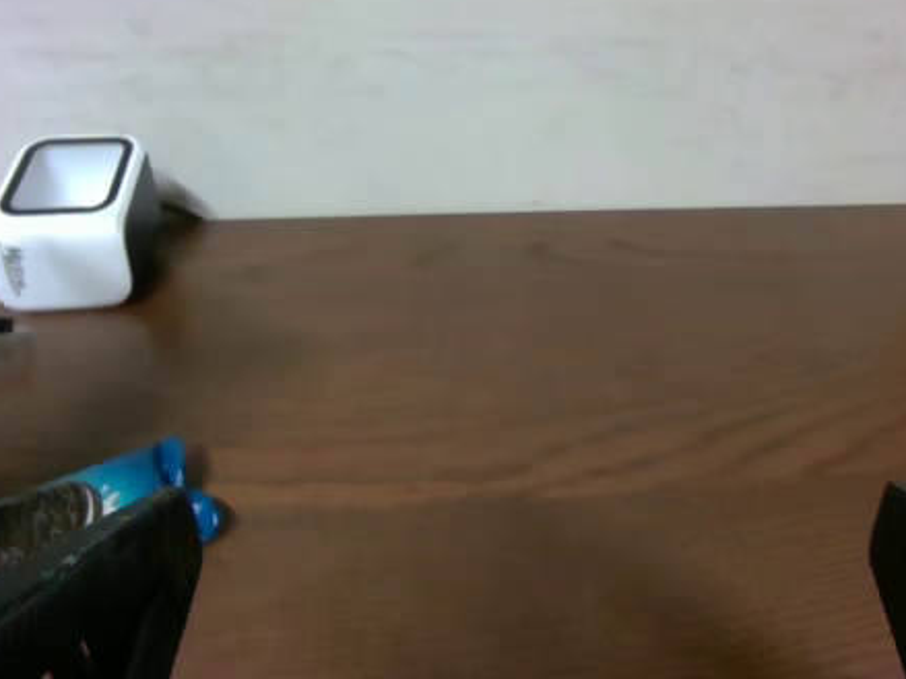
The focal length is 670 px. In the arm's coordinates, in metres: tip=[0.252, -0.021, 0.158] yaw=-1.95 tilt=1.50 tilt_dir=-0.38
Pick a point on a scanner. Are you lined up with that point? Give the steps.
Scanner: pixel (67, 219)
Going straight down, the gripper lands: below the picture
Gap right in the picture ≈ -0.292 m
Gap up in the picture ≈ 0.322 m
Picture right, in the arm's axes = (cos(yaw), sin(yaw)) = (cos(-1.95), sin(-1.95)) = (-0.370, -0.929)
Picture up, in the arm's axes = (-sin(yaw), cos(yaw)) = (0.929, -0.370)
Move = gap right · picture right + gap up · picture up = -0.292 · (-0.370, -0.929) + 0.322 · (0.929, -0.370) = (0.407, 0.152) m
Target = tip + move = (0.252, -0.021) + (0.407, 0.152) = (0.659, 0.131) m
Distance to move = √(0.407² + 0.152²) = 0.434 m
Lined up (within 0.02 m)? 0.434 ≥ 0.02, so no
